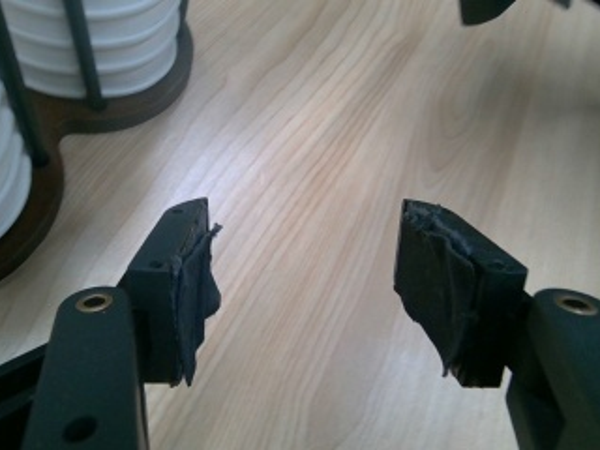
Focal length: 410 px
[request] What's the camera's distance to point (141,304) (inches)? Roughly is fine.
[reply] 3 in.
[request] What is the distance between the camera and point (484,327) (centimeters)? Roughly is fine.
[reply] 8 cm.
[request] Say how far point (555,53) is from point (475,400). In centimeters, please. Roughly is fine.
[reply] 30 cm.
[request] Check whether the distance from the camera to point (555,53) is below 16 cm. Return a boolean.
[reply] False
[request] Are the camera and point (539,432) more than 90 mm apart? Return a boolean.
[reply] False
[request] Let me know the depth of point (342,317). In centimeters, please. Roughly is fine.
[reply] 19 cm.
